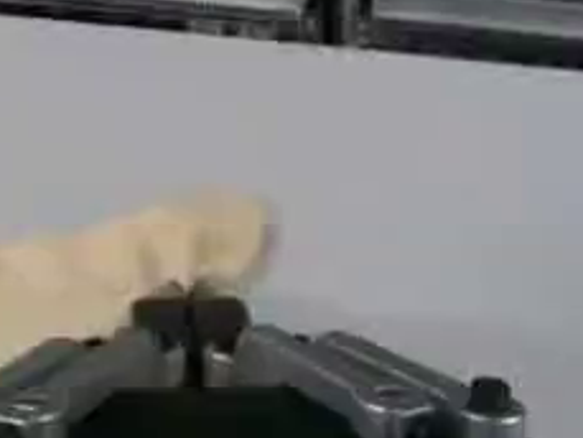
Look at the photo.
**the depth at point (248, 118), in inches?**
about 10.1 inches

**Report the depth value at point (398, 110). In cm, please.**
about 26.9 centimeters

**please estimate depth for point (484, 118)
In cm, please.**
about 27.1 centimeters

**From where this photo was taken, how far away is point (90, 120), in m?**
about 0.248 meters

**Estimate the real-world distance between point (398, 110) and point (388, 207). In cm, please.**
about 4.1 centimeters

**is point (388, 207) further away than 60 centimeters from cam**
no

